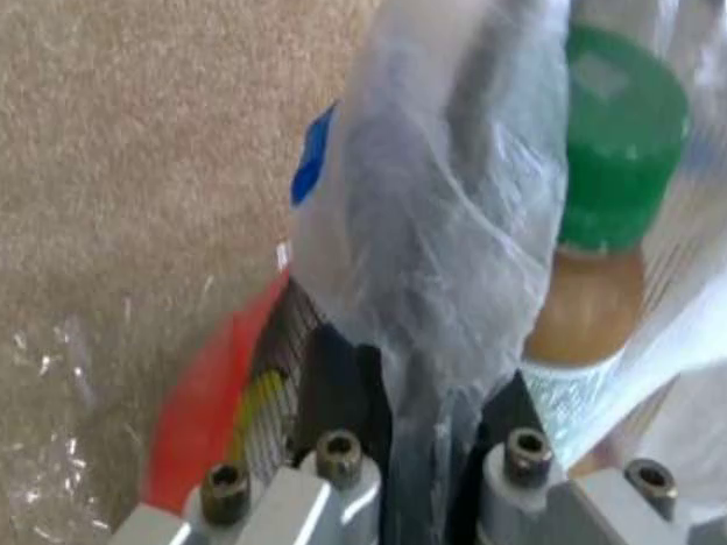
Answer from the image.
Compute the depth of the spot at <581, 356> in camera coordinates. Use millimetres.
Around 153 millimetres.
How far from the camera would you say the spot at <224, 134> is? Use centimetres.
Around 39.8 centimetres.
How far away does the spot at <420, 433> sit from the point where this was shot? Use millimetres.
Around 109 millimetres.
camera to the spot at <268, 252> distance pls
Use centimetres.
Around 40.4 centimetres.
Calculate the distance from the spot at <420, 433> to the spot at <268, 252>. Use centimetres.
Around 30.7 centimetres.
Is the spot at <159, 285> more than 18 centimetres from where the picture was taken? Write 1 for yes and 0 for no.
1
